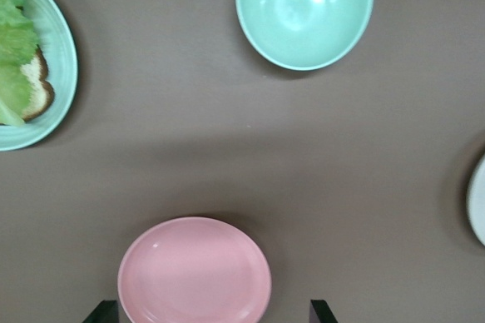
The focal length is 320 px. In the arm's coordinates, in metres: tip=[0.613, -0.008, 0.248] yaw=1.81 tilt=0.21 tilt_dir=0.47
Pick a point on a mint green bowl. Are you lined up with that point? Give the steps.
Mint green bowl: pixel (302, 25)
Spot straight below the gripper: (217, 175)
Offset right in the picture ≈ 0.101 m
Offset up in the picture ≈ 0.173 m
Picture right, in the arm's axes = (cos(yaw), sin(yaw)) = (cos(1.81), sin(1.81)) = (-0.237, 0.972)
Picture up, in the arm's axes = (-sin(yaw), cos(yaw)) = (-0.972, -0.237)
Move = offset right · picture right + offset up · picture up = 0.101 · (-0.237, 0.972) + 0.173 · (-0.972, -0.237) = (-0.192, 0.057) m
Goal = tip + move = (0.613, -0.008) + (-0.192, 0.057) = (0.421, 0.049) m
Length of the move = √((-0.192)² + 0.057²) = 0.200 m
Lined up (within 0.02 m)? 0.200 ≥ 0.02, so no
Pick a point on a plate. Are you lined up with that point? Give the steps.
Plate: pixel (195, 283)
Spot straight below the gripper: (217, 175)
Offset right in the picture ≈ -0.036 m
Offset up in the picture ≈ -0.152 m
Picture right, in the arm's axes = (cos(yaw), sin(yaw)) = (cos(1.81), sin(1.81)) = (-0.237, 0.972)
Picture up, in the arm's axes = (-sin(yaw), cos(yaw)) = (-0.972, -0.237)
Move = offset right · picture right + offset up · picture up = -0.036 · (-0.237, 0.972) + (-0.152) · (-0.972, -0.237) = (0.156, 0.001) m
Goal = tip + move = (0.613, -0.008) + (0.156, 0.001) = (0.769, -0.007) m
Length of the move = √(0.156² + 0.001²) = 0.156 m
Lined up (within 0.02 m)? 0.156 ≥ 0.02, so no
